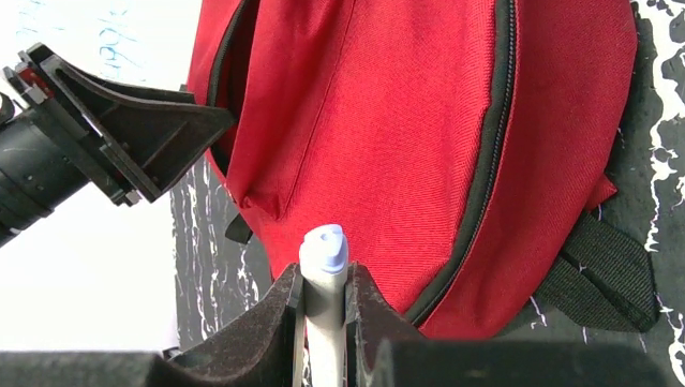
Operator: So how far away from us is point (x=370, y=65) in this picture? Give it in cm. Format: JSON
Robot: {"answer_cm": 28.4}
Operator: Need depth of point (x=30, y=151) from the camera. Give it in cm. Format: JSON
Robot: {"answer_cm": 27.4}
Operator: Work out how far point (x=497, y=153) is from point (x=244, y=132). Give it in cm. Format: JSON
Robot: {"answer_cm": 19.7}
